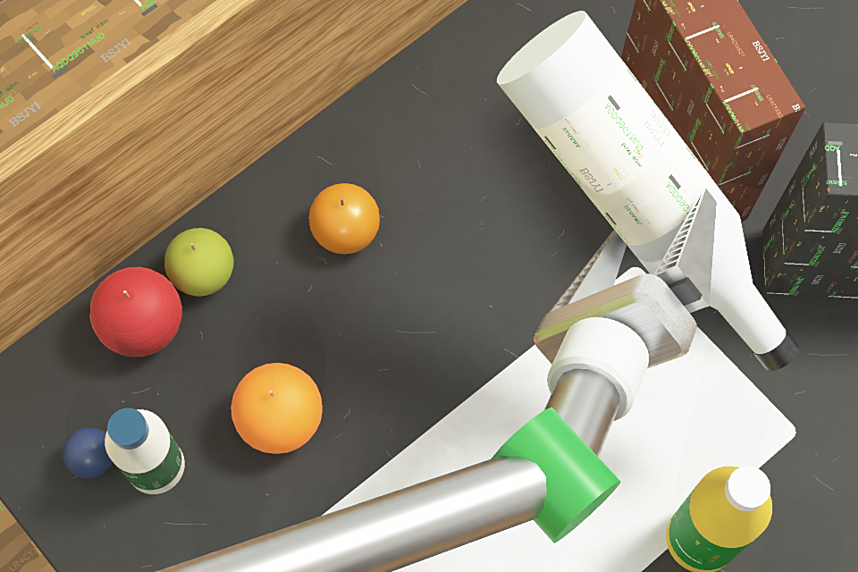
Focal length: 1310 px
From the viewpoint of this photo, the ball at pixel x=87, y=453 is 109 centimetres away.
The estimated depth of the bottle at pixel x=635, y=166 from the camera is 89 centimetres.
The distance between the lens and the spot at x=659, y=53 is 111 centimetres.
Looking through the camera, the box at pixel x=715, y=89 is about 104 centimetres away.
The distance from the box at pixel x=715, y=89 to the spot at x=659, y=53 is 9 centimetres.
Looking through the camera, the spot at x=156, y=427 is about 105 centimetres away.
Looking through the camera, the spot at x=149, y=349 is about 113 centimetres away.
